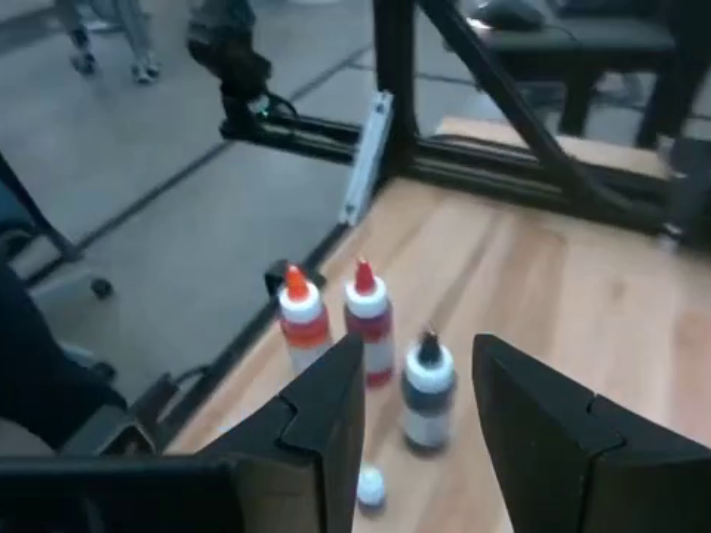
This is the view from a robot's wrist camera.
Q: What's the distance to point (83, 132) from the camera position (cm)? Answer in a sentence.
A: Seen from the camera, point (83, 132) lies at a depth of 270 cm.
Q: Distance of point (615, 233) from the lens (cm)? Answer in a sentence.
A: From the viewpoint of this photo, point (615, 233) is 49 cm away.
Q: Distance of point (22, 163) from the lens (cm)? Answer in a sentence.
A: Point (22, 163) is at a depth of 247 cm.
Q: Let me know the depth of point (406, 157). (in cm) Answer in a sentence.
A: Seen from the camera, point (406, 157) lies at a depth of 59 cm.
